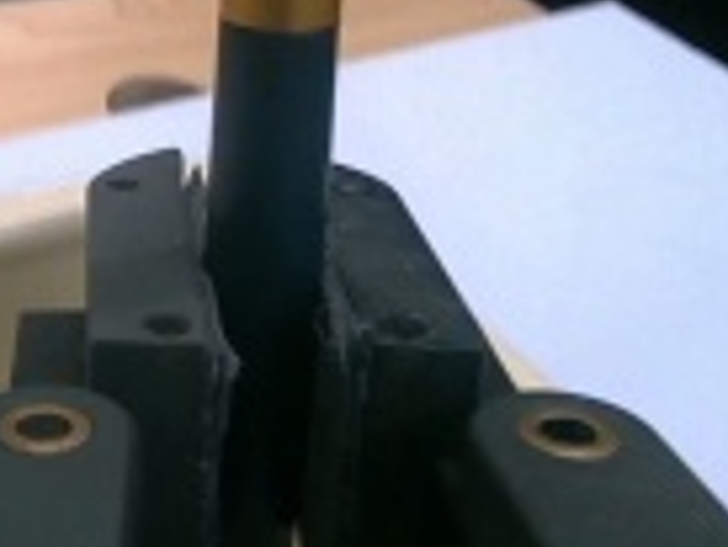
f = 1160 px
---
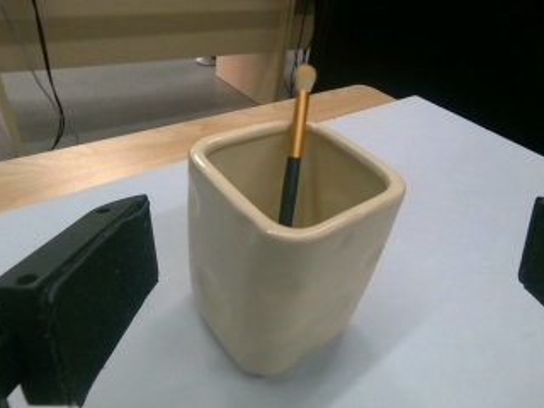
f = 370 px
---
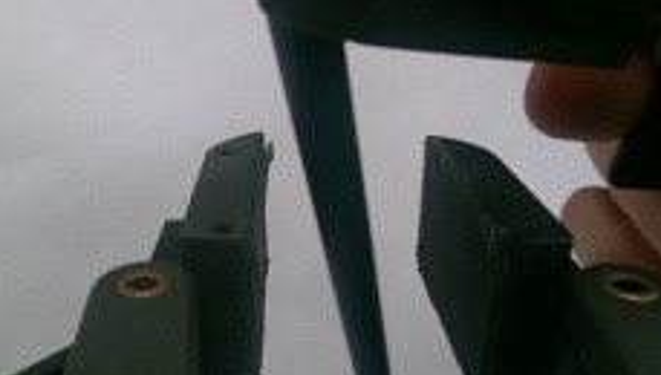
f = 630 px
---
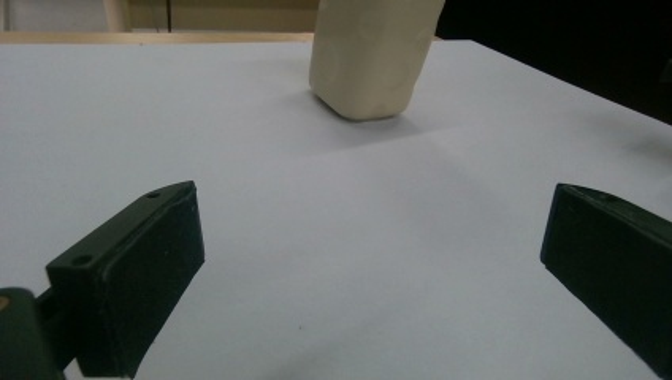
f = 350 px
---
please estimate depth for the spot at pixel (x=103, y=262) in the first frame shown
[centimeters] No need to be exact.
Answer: 9 cm
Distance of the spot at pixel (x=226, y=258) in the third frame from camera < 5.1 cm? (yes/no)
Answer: no
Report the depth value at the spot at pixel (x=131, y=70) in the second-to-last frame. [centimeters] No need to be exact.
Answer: 27 cm
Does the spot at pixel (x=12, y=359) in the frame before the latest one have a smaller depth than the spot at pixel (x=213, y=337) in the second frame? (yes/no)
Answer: yes
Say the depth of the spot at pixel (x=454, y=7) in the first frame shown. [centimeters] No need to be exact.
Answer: 54 cm
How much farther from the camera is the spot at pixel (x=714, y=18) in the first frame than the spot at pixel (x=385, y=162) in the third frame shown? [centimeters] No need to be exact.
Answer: 66 cm
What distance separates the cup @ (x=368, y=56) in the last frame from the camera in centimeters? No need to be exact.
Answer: 27 cm
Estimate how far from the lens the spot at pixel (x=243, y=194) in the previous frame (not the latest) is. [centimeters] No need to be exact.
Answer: 10 cm
